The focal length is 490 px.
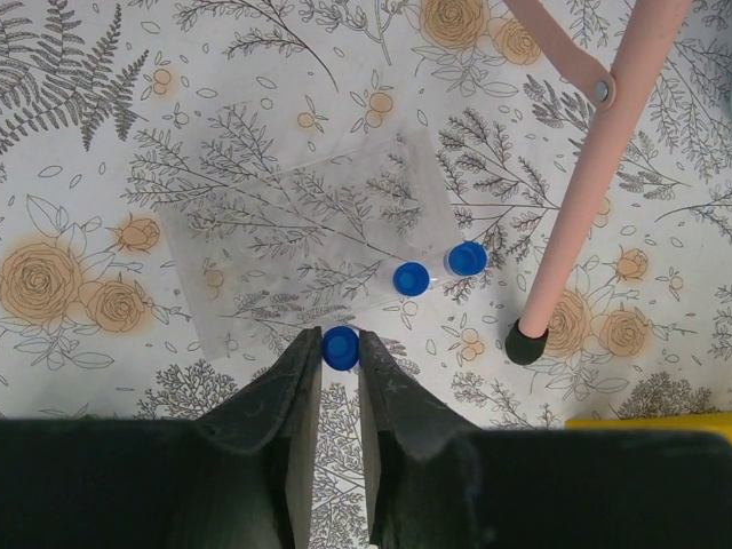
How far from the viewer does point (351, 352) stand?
0.501 ft

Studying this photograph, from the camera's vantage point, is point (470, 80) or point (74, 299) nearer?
point (74, 299)

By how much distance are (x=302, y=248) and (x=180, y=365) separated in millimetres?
89

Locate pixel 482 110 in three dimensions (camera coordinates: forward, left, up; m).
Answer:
(0.277, -0.064, 0.091)

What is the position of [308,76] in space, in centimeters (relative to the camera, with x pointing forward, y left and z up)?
(26.4, 3.1, 10.7)

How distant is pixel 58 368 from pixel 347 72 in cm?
21.8

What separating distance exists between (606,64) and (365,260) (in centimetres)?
18.0

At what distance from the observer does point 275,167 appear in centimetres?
26.1

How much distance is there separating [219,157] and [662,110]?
0.834ft

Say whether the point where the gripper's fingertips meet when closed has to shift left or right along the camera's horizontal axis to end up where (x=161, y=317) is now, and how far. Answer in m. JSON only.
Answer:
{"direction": "left", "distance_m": 0.098}

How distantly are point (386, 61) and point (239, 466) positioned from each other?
265mm

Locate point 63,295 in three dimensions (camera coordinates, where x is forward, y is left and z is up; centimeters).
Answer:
(24.5, 15.6, -1.1)

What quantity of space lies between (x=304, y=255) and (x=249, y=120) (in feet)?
0.254

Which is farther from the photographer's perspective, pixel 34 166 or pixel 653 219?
pixel 653 219

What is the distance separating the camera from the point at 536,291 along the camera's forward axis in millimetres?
227

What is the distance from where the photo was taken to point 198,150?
0.839ft

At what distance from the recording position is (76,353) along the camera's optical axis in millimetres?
246

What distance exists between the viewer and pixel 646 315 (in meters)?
0.287

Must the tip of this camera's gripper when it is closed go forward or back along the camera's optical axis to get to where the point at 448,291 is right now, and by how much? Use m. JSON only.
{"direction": "forward", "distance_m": 0.123}

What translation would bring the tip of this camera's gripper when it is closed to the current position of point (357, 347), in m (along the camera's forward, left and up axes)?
(0.005, -0.006, -0.002)

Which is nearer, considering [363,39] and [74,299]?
[74,299]

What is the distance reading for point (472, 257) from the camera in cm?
18.6

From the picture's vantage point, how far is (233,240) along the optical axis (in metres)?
0.257

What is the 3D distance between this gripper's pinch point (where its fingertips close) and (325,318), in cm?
11.5

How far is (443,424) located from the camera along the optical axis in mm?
79
